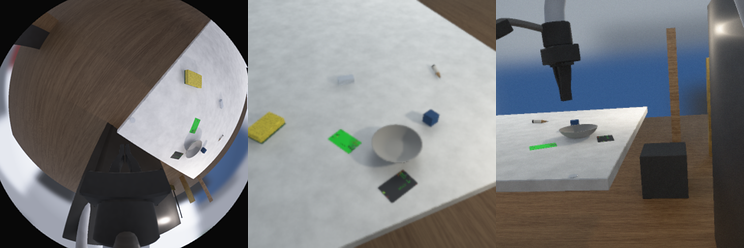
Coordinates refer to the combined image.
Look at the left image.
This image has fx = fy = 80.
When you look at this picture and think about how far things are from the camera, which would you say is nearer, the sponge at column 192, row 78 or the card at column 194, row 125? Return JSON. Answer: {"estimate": "sponge"}
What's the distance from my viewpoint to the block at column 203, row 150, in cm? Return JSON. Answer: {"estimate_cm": 38.4}
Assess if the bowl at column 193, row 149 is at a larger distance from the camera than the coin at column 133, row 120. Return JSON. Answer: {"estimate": true}
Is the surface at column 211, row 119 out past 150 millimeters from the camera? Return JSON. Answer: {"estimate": true}
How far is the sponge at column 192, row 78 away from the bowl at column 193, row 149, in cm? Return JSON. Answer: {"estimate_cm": 41.8}
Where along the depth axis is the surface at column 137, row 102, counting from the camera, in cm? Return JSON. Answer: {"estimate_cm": 104.0}
